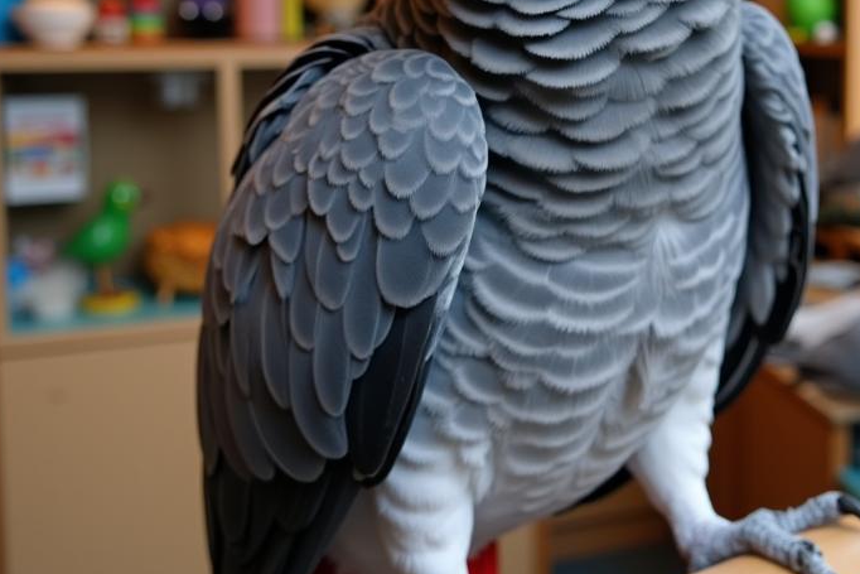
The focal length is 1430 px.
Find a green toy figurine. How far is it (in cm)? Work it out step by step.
Location: (107, 249)
Edge pixels: (101, 314), (114, 182)
Apparent size = √((114 − 101)² + (314 − 182)²) = 133 px
Real size ≈ 17.9 cm
Distance = focal length × real size ÷ apparent size = 1430 × 17.9 ÷ 133 = 192.5 cm
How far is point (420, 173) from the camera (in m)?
0.809
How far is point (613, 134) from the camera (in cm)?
82.1
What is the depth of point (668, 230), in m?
0.865
